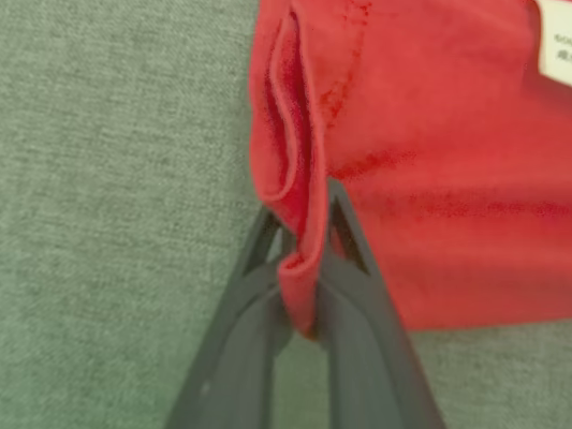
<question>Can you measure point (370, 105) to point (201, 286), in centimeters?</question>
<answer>5.5</answer>
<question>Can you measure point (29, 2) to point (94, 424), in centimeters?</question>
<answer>9.4</answer>
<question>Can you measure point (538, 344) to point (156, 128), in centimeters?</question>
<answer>9.3</answer>
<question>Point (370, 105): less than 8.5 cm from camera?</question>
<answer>Nope.</answer>
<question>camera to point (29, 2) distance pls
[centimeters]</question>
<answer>11.9</answer>
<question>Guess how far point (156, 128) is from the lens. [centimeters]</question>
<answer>11.2</answer>
